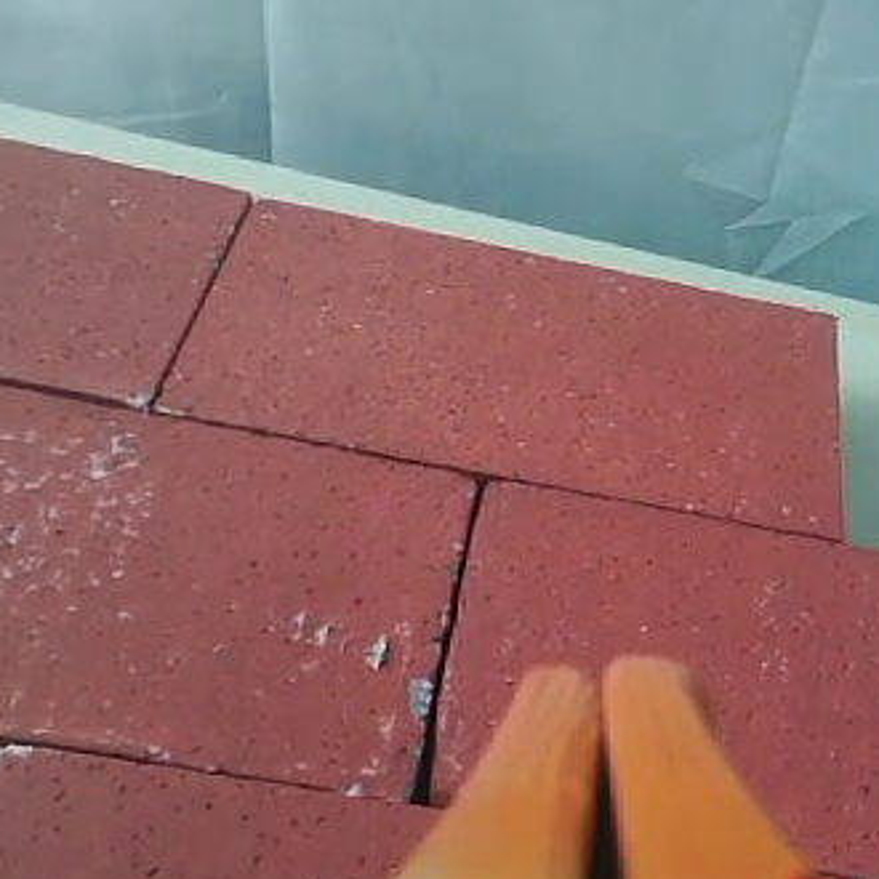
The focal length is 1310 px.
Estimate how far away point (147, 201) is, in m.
0.505
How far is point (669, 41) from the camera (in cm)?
57.1
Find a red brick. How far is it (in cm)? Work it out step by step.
Pixel: (566, 374)
Opposite edges: (207, 303), (839, 431)
Size in the image = sqrt((839 - 207)**2 + (431 - 303)**2) = 645 px
Actual size ~ 23.5 cm
Distance from the camera = focal length * actual size / size in the image = 1310 * 23.5 / 645 = 47.7 cm
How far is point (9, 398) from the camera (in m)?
0.430
